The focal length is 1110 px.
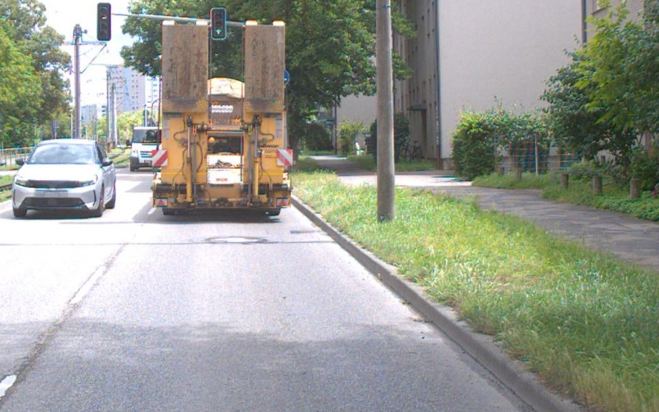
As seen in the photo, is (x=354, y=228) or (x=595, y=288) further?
(x=354, y=228)

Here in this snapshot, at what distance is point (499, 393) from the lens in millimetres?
6883

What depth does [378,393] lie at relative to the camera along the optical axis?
6.79m

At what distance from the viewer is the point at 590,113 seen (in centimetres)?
2314

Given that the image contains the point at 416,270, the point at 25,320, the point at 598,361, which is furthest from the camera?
the point at 416,270

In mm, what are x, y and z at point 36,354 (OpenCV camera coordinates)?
(-2066, 1001, 7787)

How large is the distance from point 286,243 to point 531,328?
8760 mm

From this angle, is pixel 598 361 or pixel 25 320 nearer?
pixel 598 361

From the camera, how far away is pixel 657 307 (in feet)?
26.9

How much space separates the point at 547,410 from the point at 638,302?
2.25 metres

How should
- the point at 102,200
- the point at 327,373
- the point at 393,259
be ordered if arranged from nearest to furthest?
the point at 327,373 < the point at 393,259 < the point at 102,200

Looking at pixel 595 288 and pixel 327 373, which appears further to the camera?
pixel 595 288

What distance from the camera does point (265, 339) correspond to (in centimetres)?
849

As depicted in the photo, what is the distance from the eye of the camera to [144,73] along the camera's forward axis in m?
49.3

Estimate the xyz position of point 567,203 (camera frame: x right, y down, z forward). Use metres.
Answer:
(4.53, -0.06, 21.70)

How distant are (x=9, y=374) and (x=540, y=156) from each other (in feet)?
101

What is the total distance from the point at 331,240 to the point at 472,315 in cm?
795

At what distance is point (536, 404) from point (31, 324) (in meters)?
4.23

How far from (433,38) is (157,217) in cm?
2538

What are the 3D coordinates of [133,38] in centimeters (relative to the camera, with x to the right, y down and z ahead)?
(-883, -714, 4918)

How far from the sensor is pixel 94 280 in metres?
11.8

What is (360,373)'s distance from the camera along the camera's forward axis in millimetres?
7372

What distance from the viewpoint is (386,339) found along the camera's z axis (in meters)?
8.61
